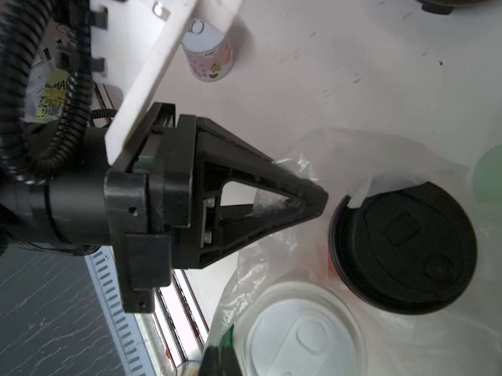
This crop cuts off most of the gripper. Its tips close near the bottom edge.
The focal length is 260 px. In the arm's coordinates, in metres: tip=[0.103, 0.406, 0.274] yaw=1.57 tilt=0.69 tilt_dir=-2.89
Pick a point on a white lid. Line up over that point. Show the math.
White lid: at (299, 342)
Spot straight below the gripper: (259, 295)
Offset right in the image ≈ 0.035 m
Offset up in the image ≈ -0.013 m
Image right, in the arm's axes = (cos(yaw), sin(yaw)) = (cos(1.57), sin(1.57)) = (0.001, 1.000)
Image up, in the arm's axes = (-sin(yaw), cos(yaw)) = (-1.000, 0.001)
Move = offset right * image right + offset up * image up = 0.035 * (0.001, 1.000) + (-0.013) * (-1.000, 0.001) = (0.013, 0.035) m
New position = tip + move = (0.103, 0.406) + (0.013, 0.035) = (0.116, 0.441) m
Distance to move = sqrt(0.013^2 + 0.035^2) = 0.037 m
Lined up to begin with (within 0.02 m)? 0.037 >= 0.02, so no
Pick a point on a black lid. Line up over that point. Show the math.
Black lid: at (403, 241)
Spot straight below the gripper: (259, 295)
Offset right in the image ≈ 0.102 m
Offset up in the image ≈ 0.048 m
Image right, in the arm's axes = (cos(yaw), sin(yaw)) = (cos(1.57), sin(1.57)) = (0.001, 1.000)
Image up, in the arm's axes = (-sin(yaw), cos(yaw)) = (-1.000, 0.001)
Move = offset right * image right + offset up * image up = 0.102 * (0.001, 1.000) + 0.048 * (-1.000, 0.001) = (-0.048, 0.102) m
New position = tip + move = (0.103, 0.406) + (-0.048, 0.102) = (0.055, 0.508) m
Distance to move = sqrt((-0.048)^2 + 0.102^2) = 0.113 m
Lined up to begin with (within 0.02 m)? 0.113 >= 0.02, so no
